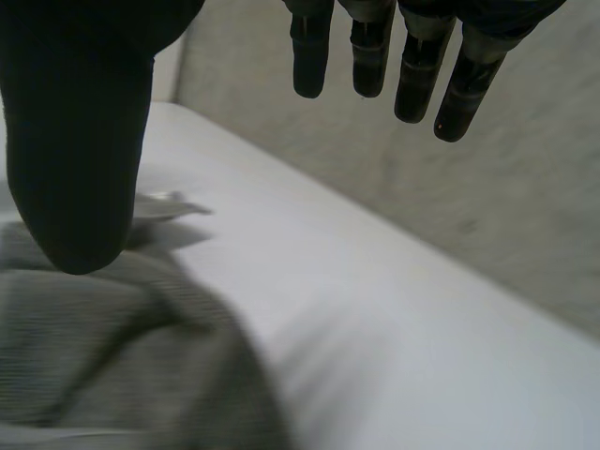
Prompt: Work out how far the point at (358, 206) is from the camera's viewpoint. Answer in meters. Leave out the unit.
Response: 0.758

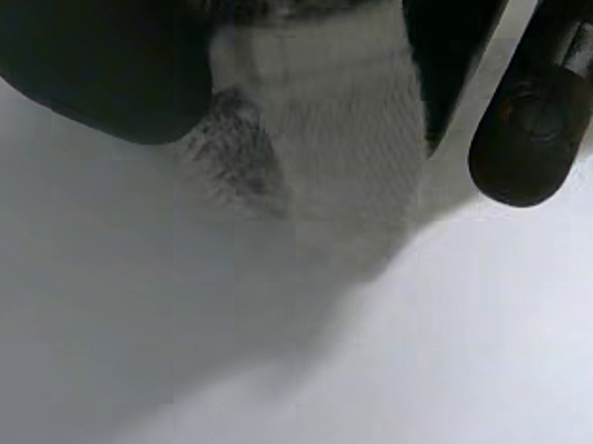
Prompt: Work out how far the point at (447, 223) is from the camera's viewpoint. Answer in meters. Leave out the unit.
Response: 0.220

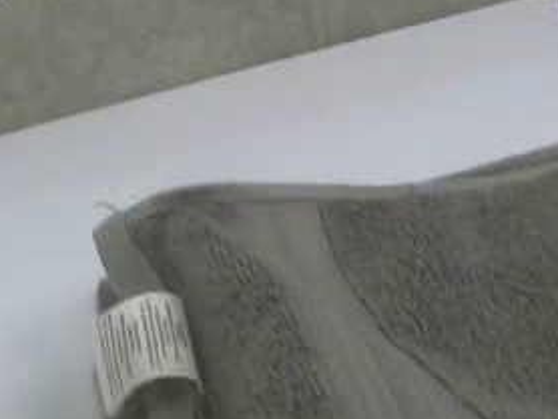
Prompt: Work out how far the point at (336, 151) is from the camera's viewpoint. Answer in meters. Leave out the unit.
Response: 0.494

